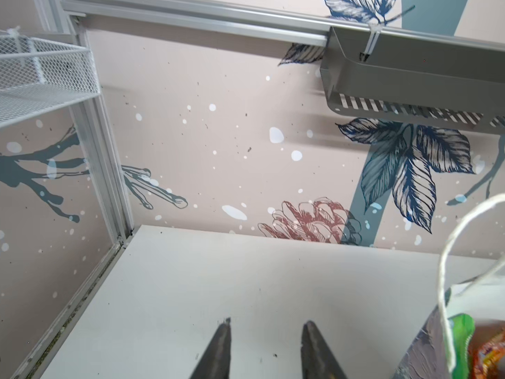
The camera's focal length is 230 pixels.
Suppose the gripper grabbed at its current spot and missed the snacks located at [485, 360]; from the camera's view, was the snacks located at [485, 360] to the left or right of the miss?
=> Right
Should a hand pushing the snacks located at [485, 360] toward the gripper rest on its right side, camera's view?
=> Yes
